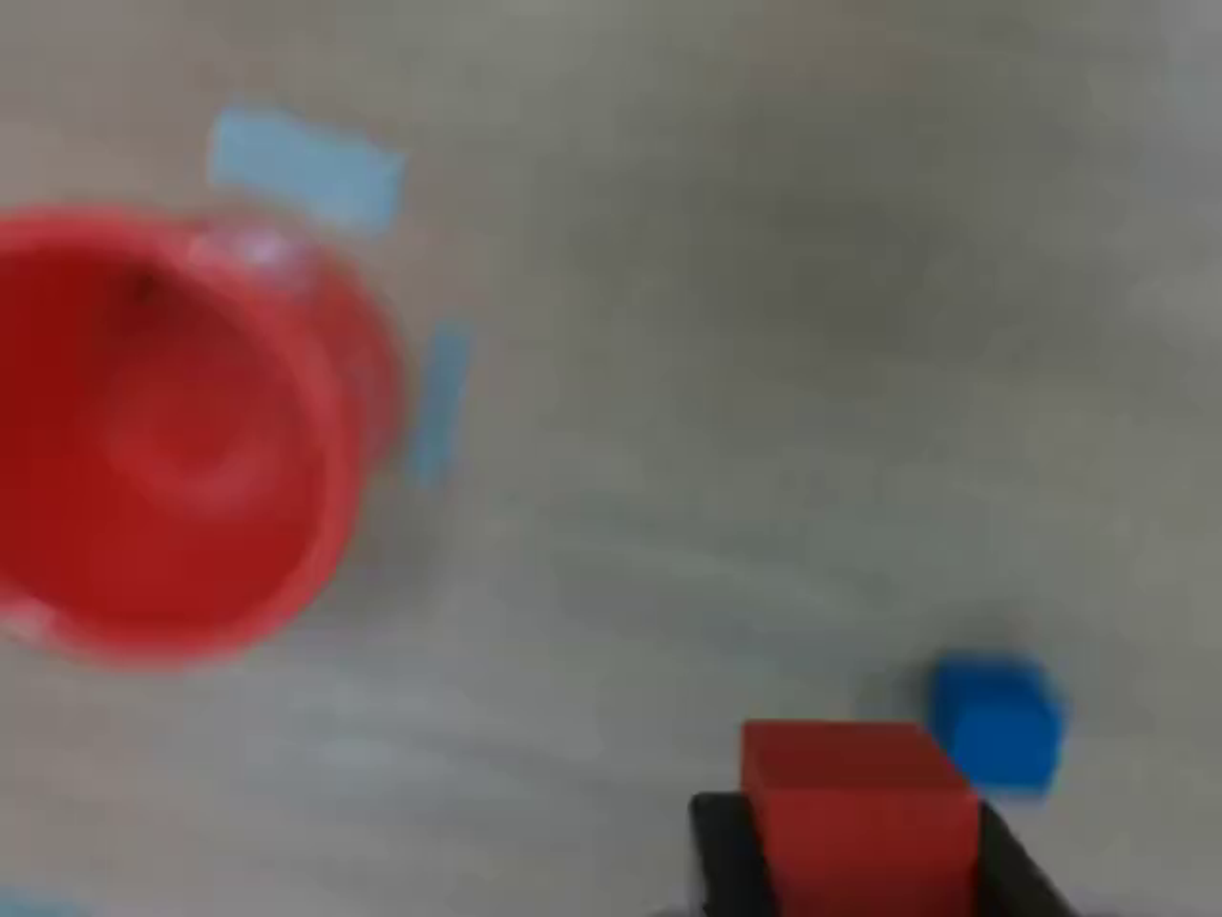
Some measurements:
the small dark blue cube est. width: 3.3 centimeters
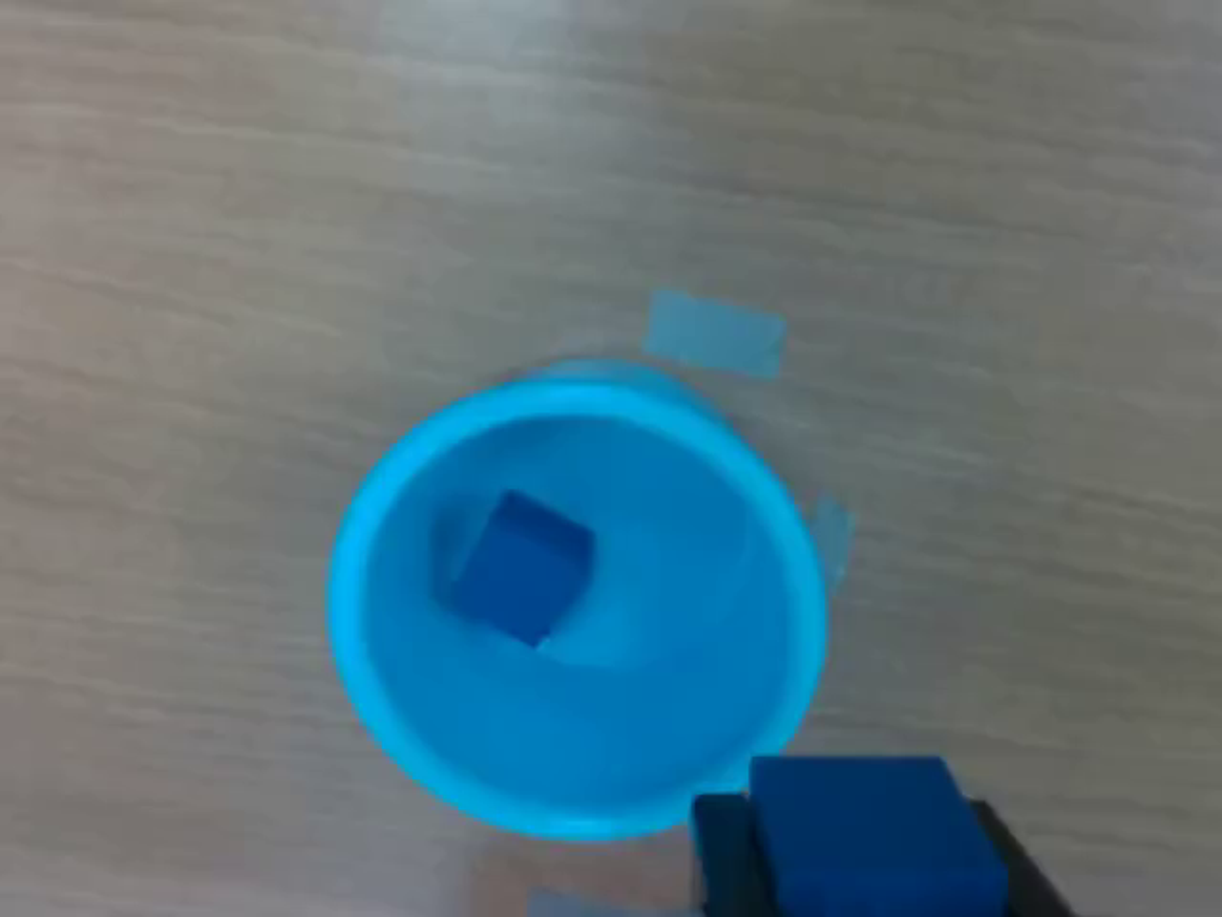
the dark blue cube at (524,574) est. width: 2.7 centimeters
